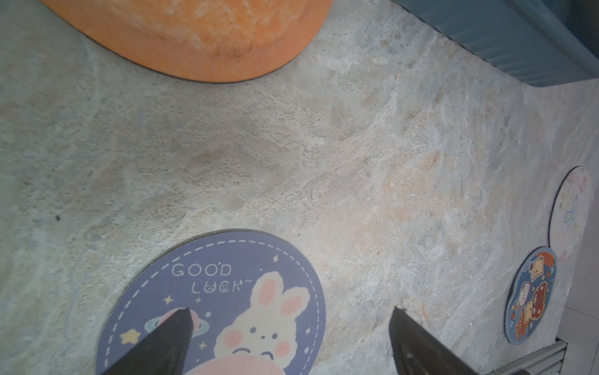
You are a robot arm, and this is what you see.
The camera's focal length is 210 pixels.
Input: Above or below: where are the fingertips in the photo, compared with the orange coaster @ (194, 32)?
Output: below
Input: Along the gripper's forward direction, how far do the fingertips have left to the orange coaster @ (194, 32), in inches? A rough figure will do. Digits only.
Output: 4
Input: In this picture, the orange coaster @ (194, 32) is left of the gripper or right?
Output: left
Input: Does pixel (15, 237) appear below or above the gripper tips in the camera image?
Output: above
